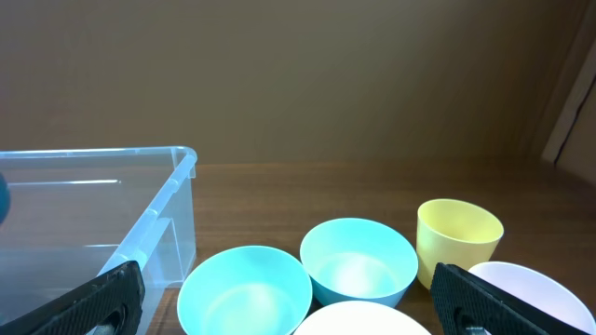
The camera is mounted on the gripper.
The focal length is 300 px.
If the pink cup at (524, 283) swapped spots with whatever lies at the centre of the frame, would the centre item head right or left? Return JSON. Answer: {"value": "right"}
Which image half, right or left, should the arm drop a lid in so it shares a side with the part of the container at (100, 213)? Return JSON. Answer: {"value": "left"}
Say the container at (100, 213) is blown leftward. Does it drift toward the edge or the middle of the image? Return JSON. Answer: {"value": "the edge"}
